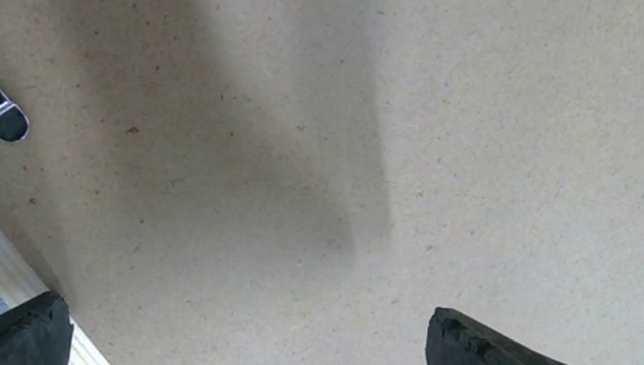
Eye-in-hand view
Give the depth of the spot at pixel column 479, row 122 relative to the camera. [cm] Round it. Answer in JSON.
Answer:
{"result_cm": 16}
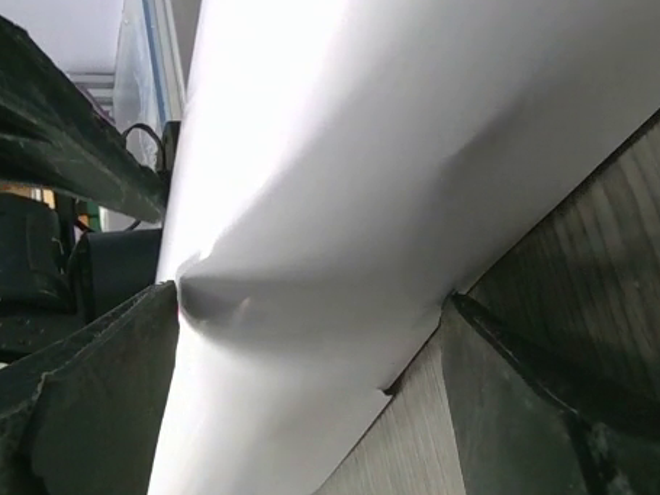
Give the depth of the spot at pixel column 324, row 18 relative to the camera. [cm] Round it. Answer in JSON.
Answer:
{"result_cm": 9}
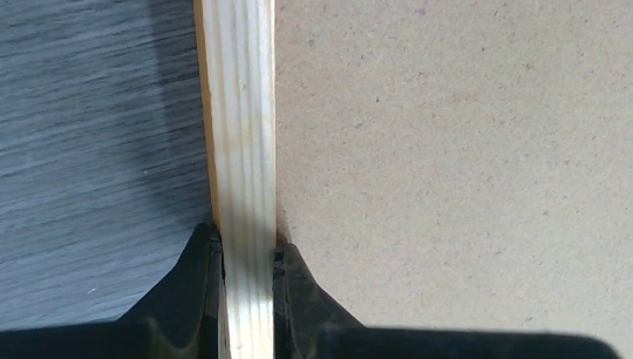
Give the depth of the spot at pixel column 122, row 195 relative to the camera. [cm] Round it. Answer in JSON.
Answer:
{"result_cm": 13}
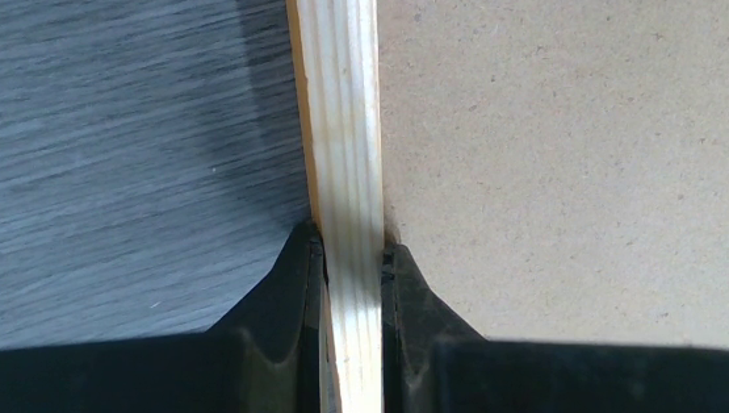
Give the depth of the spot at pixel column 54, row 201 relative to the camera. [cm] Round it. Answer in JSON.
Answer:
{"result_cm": 13}
